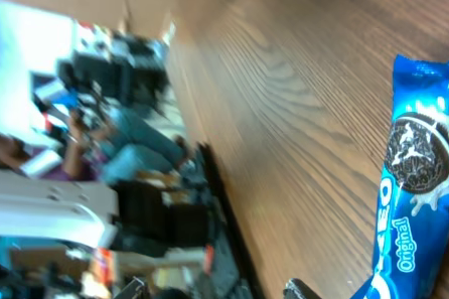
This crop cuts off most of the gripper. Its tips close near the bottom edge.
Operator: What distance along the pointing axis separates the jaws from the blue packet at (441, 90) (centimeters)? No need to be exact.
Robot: 11cm more.
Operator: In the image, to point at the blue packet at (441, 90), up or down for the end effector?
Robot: The answer is up.
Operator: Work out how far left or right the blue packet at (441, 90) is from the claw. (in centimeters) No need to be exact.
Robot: Approximately 12cm to the right.
